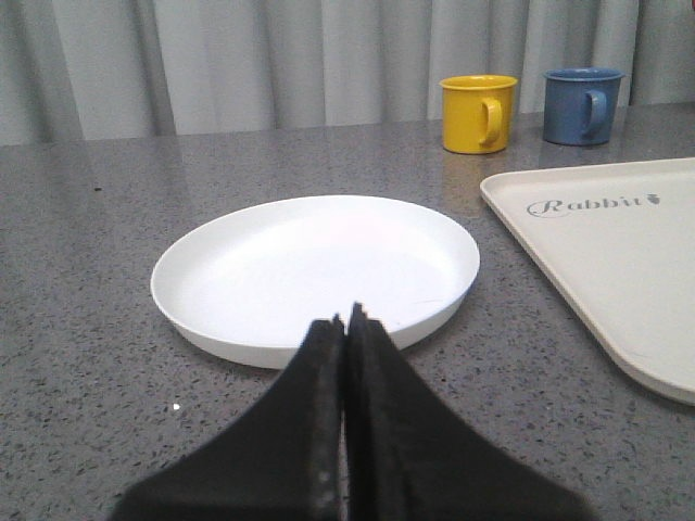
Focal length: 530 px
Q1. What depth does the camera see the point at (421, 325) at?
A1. Approximately 9.6 in.

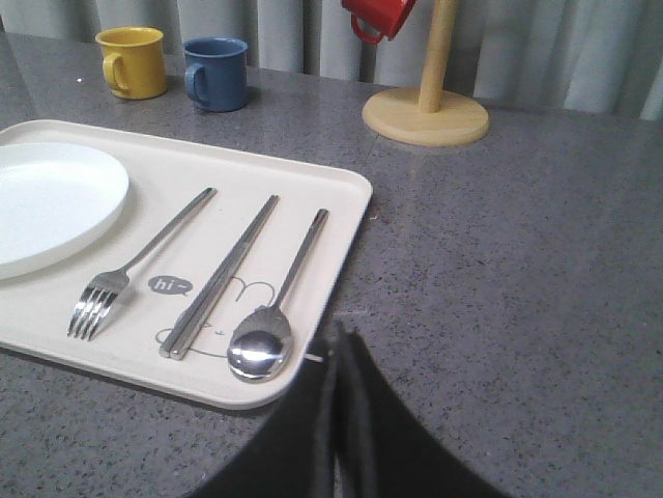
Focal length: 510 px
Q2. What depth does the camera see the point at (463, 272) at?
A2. Approximately 15.1 in.

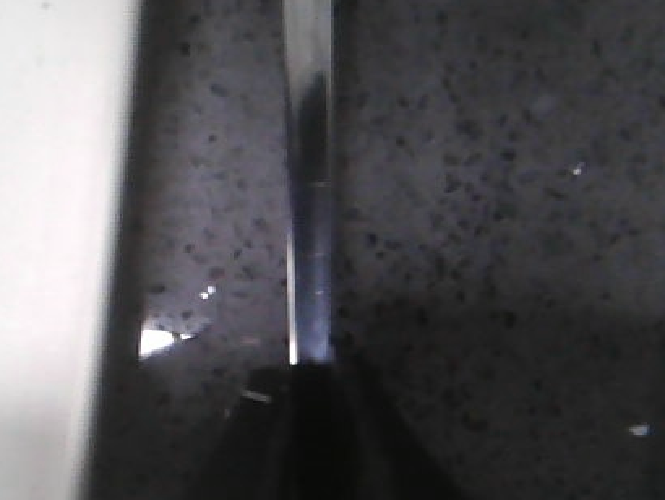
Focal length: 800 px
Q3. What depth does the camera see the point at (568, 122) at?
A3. Approximately 5.1 in.

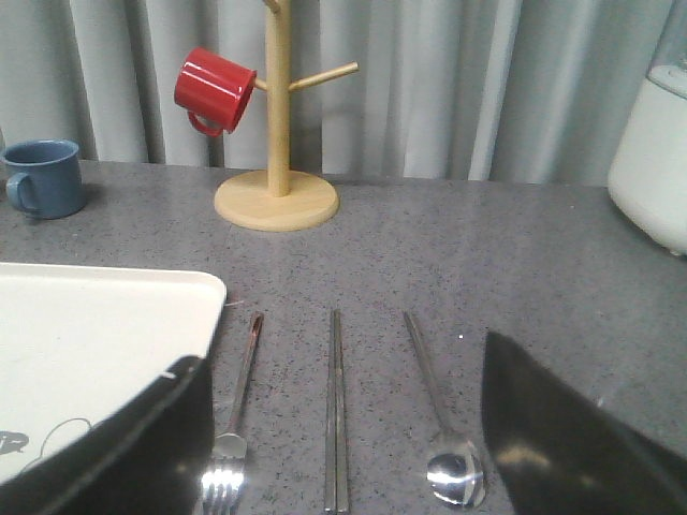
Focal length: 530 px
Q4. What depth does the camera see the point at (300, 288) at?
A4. Approximately 19.3 in.

